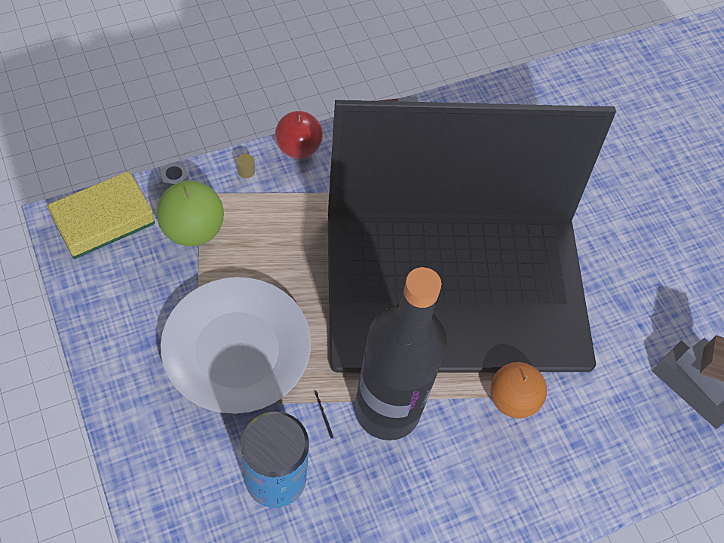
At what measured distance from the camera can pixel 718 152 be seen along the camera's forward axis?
1250 mm

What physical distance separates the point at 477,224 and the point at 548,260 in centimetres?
9.9

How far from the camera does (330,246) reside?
111.4cm

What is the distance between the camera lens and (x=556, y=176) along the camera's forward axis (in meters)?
1.09

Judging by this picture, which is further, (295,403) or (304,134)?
(304,134)

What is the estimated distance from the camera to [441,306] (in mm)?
1086

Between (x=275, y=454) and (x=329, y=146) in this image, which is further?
(x=329, y=146)

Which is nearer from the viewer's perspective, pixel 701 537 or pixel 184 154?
pixel 701 537

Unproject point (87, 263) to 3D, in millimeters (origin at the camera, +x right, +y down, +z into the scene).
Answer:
(-331, -10, 1094)

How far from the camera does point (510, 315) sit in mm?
1087

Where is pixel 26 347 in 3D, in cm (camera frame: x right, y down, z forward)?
(-63.4, 14.3, 172.0)

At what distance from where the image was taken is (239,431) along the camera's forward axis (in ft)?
3.31

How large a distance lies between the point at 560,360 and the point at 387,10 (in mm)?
1373

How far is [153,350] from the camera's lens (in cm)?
104.6

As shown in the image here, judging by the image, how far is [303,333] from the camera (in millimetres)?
1046

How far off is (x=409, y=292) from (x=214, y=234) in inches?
15.38

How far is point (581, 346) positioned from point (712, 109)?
0.45 metres
